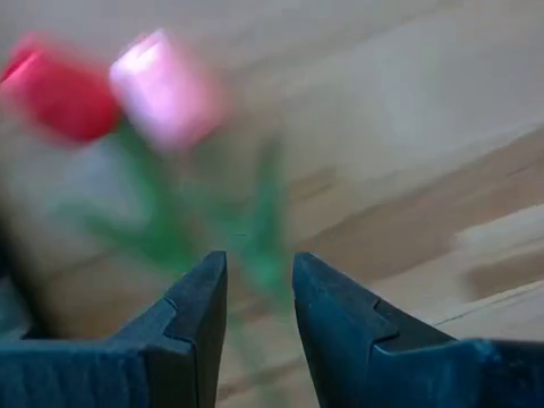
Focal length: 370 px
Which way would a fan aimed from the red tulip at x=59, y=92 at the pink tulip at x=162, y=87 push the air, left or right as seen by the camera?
right
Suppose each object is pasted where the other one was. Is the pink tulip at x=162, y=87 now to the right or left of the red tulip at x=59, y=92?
left
